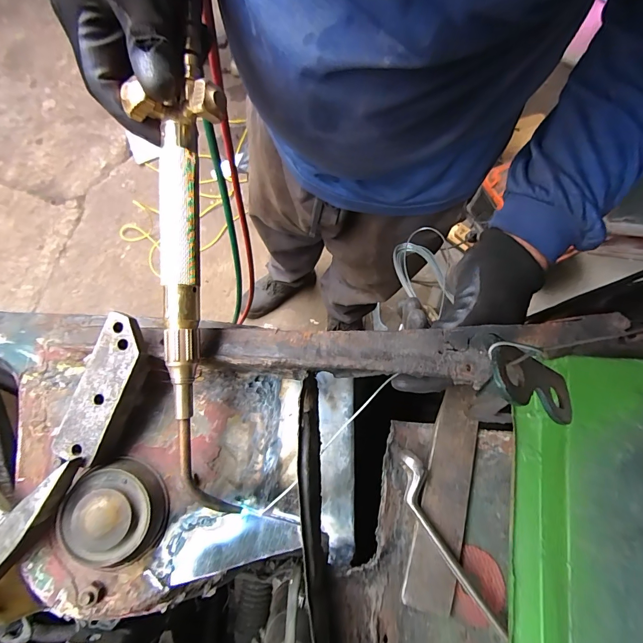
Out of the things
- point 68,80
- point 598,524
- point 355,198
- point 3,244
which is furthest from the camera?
point 68,80

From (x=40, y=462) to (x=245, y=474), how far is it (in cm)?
16.2

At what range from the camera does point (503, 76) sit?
0.997ft

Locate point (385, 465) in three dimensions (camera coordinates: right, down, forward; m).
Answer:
(0.059, 0.134, 0.339)

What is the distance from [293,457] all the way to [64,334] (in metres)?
0.227

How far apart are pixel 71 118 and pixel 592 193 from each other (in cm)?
216.6

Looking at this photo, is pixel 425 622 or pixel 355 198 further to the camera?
pixel 355 198

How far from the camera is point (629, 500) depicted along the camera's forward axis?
208 millimetres

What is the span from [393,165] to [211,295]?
1100mm

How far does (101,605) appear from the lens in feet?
0.879

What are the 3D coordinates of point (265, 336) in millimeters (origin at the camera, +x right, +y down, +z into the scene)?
(-45, 12, 297)

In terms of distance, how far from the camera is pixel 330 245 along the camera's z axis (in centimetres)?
70.7

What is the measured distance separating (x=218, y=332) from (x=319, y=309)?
3.379 ft

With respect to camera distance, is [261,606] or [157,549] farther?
[261,606]

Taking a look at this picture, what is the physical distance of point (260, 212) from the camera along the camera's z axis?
816 mm

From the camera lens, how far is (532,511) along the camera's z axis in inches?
9.34

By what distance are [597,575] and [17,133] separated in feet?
7.929

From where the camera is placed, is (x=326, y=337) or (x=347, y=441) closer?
(x=326, y=337)

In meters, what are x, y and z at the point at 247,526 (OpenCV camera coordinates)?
(-0.060, 0.167, 0.298)

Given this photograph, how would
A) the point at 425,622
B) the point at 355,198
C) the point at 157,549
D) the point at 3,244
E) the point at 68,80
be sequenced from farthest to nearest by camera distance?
the point at 68,80 → the point at 3,244 → the point at 355,198 → the point at 425,622 → the point at 157,549

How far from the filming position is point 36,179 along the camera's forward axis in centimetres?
162.0

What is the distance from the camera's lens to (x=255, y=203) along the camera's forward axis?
787mm

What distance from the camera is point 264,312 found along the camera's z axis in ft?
4.282
